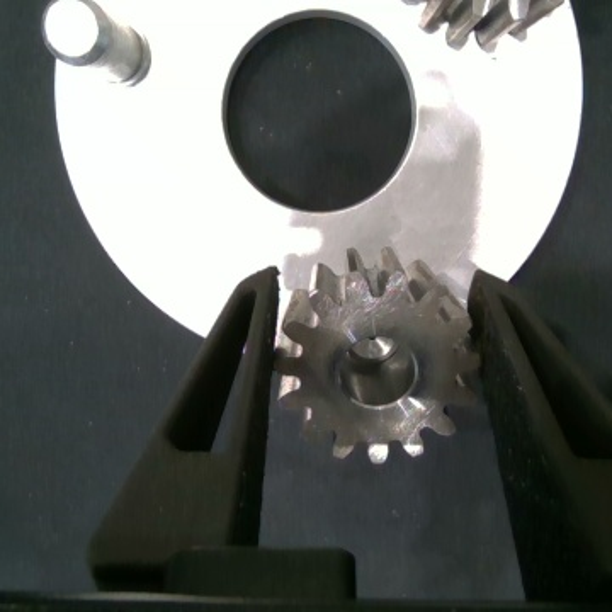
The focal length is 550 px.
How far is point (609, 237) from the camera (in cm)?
15.8
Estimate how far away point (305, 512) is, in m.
0.18
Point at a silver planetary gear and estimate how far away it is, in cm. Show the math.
Location: (378, 357)
Endpoints: (378, 266), (378, 463)
Apparent span = 463 - 266 = 197 px
True span ~ 4.3 cm
Depth = focal length * true span / apparent span = 550 * 4.3 / 197 = 12.0 cm
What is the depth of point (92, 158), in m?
0.14
